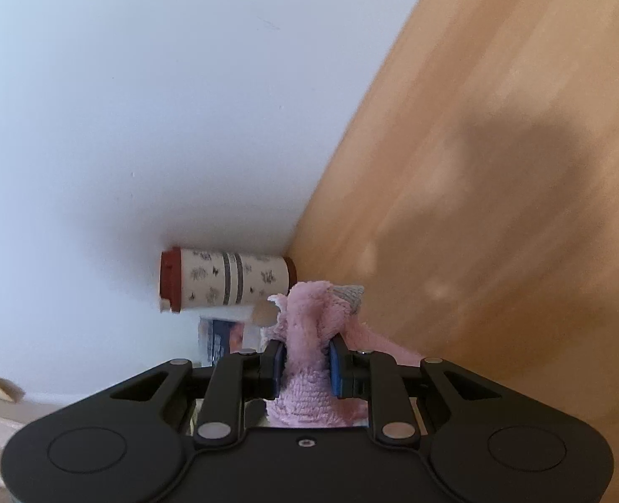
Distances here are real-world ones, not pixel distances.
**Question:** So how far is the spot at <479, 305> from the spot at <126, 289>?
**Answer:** Approx. 22.0 in

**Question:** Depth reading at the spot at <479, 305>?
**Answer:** Approx. 7.6 in

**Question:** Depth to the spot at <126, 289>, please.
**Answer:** Approx. 20.1 in

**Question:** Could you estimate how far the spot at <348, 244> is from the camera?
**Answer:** Approx. 13.5 in

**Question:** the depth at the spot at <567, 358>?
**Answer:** Approx. 5.0 in

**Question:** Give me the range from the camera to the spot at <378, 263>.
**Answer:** Approx. 11.7 in

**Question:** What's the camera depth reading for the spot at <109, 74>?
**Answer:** Approx. 9.1 in

